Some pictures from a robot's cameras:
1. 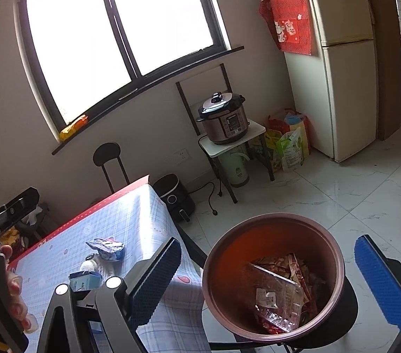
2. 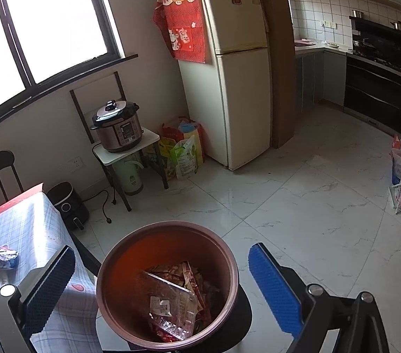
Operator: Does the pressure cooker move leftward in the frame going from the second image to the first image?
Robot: no
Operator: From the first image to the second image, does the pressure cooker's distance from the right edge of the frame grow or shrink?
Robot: grow
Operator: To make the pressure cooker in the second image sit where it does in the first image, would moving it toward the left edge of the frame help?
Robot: no
